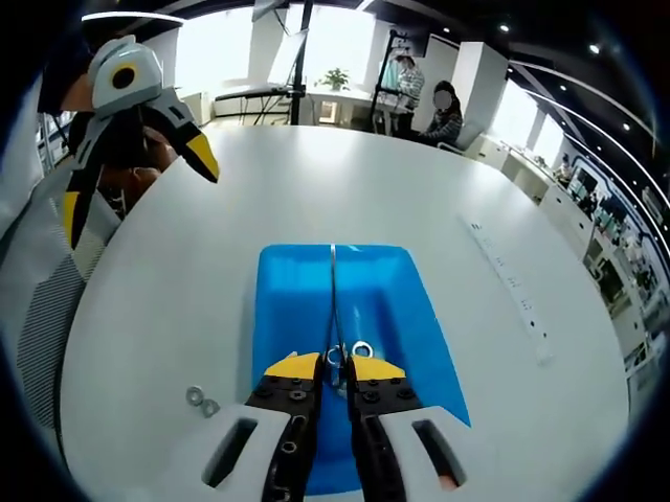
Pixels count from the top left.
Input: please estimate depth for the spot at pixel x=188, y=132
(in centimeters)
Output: 14.2cm
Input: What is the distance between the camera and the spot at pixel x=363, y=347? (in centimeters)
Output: 16.9cm
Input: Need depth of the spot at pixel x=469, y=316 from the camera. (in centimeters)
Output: 20.7cm
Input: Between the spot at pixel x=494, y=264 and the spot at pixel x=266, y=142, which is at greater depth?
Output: the spot at pixel x=266, y=142
